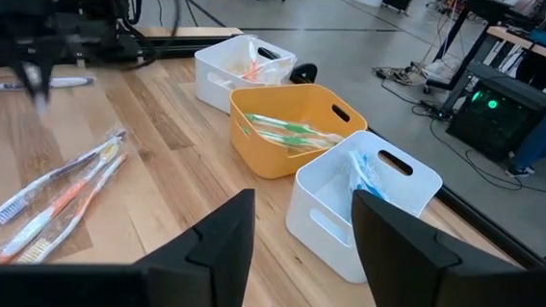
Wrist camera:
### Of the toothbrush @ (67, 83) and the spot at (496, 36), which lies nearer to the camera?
The toothbrush @ (67, 83).

